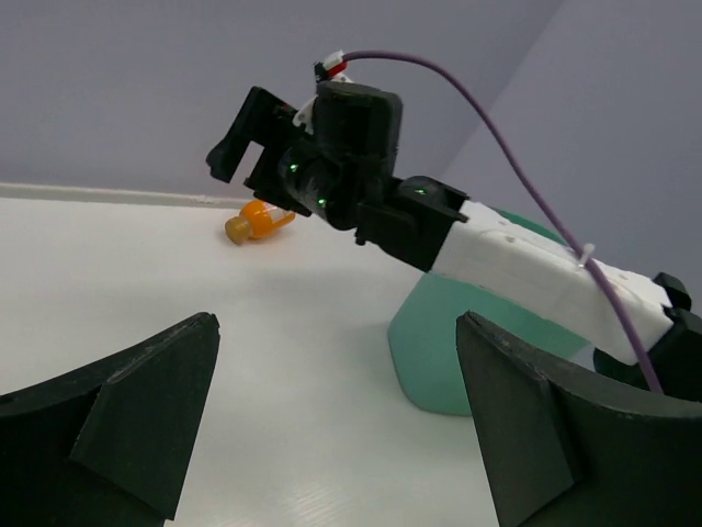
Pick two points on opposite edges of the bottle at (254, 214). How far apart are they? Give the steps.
True size ≈ 6.1 cm
Edges: (248, 203), (267, 235)
Size in the image = √((267 - 248)² + (235 - 203)²) = 37 px
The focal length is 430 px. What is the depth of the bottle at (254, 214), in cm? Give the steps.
Depth = focal length · true size / size in the image = 430 · 6.1 / 37 = 70.9 cm
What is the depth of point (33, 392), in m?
0.079
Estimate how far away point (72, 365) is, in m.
0.456
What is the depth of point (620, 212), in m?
0.753
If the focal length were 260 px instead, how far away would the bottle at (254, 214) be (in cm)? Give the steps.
Depth = focal length · true size / size in the image = 260 · 6.1 / 37 = 42.9 cm
